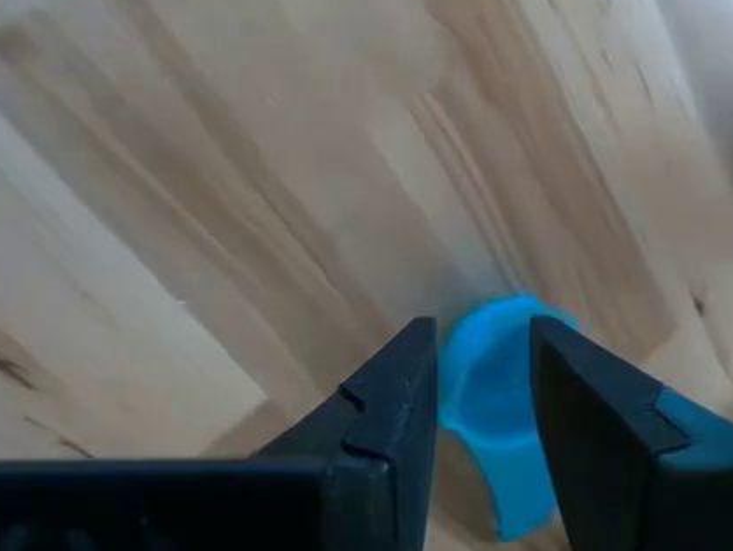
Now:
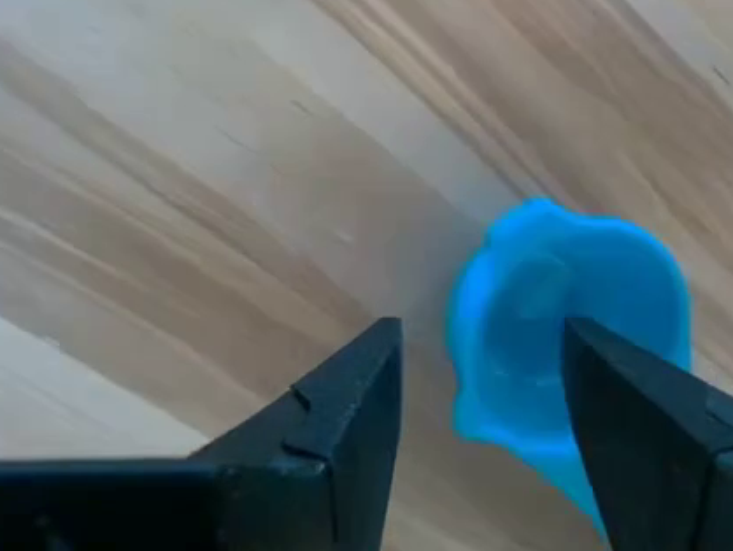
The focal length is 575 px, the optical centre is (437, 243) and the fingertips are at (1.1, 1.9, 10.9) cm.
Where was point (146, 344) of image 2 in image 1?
[256, 333]
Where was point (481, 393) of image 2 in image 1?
[463, 406]
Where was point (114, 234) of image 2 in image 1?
[256, 250]
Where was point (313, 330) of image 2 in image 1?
[360, 342]
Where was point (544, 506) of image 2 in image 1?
[483, 507]
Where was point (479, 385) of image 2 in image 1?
[463, 400]
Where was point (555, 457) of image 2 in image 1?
[502, 453]
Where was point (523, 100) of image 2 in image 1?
[525, 222]
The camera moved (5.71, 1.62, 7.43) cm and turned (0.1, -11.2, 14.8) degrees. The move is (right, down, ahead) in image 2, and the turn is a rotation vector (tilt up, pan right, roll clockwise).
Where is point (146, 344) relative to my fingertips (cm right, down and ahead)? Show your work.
Match in image 1: (256, 333)
Lens distortion: small
Without the rotation = (256, 333) rotated by (-0.1, 11.2, -14.8) degrees = (400, 358)
Disparity in x = 400 − 146 = 254 px
Pixels from centre = 400 − 437 = -37 px
Depth = (focal length × move right − pixels from centre × move ahead) / disparity = (575 × 5.71 − (-37) × 7.43) / 254 = (3283.25 − (-274.91)) / 254 = 3558.16 / 254 = 14.0 cm
Right of the camera = (x − centre x) × depth / focal length = (146 − 437) × 14.0 / 575 = -7.1 cm
Down from the camera = (y − centre y) × depth / focal length = (344 − 243) × 14.0 / 575 = 2.5 cm
From the fingertips = (right, down, depth) − fingertips = (-7.1, 2.5, 14.0) − (1.1, 1.9, 10.9) = (-8.2, 0.6, 3.1) cm
Would closing now pinch that exact spot? no
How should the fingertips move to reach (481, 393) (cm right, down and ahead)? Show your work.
Match in image 1: (463, 406)
Lens distortion: small
Without the rotation = (463, 406) rotated by (-0.1, 11.2, -14.8) degrees = (620, 386)
Disparity in x = 620 − 481 = 139 px
Pixels from centre = 620 − 437 = 183 px
Depth = (focal length × move right − pixels from centre × move ahead) / disparity = (575 × 5.71 − 183 × 7.43) / 139 = (3283.25 − 1359.69) / 139 = 1923.56 / 139 = 13.8 cm
Right of the camera = (x − centre x) × depth / focal length = (481 − 437) × 13.8 / 575 = 1.1 cm
Down from the camera = (y − centre y) × depth / focal length = (393 − 243) × 13.8 / 575 = 3.6 cm
From the fingertips = (right, down, depth) − fingertips = (1.1, 3.6, 13.8) − (1.1, 1.9, 10.9) = (0.0, 1.7, 2.9) cm
Would closing now pinch that exact spot? no
